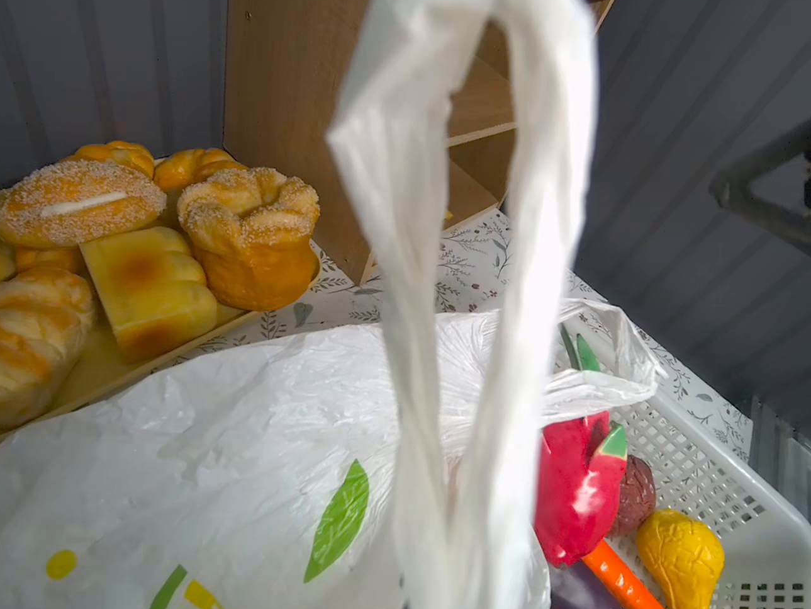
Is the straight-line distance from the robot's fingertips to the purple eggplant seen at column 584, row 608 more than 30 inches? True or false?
false

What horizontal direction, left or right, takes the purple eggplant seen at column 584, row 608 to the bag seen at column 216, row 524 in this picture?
left

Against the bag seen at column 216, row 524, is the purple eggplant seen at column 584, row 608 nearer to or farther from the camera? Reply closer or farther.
farther

